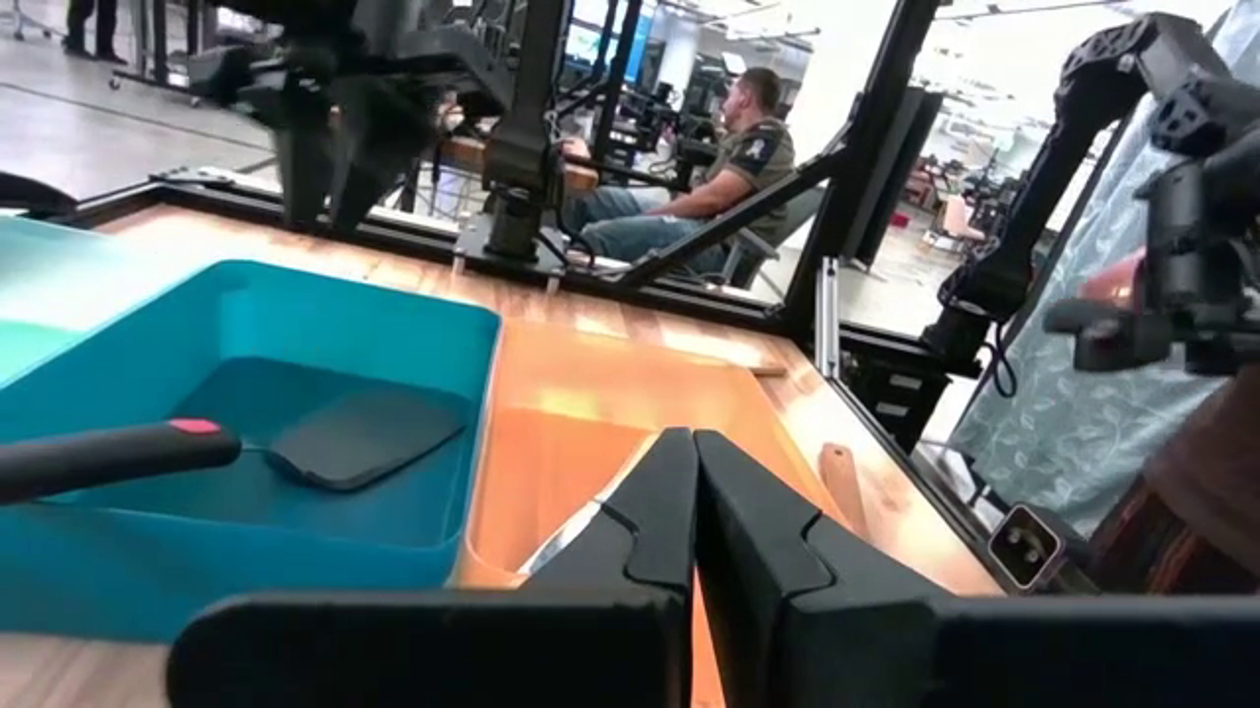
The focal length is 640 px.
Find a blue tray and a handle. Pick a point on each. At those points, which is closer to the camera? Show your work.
Blue tray: pixel (260, 341), depth ≈ 44.9 cm
Handle: pixel (81, 461), depth ≈ 21.6 cm
Depths: 21.6 < 44.9
Answer: handle
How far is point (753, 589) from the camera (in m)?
0.069
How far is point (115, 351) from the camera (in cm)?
31.6
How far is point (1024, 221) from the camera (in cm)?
72.5
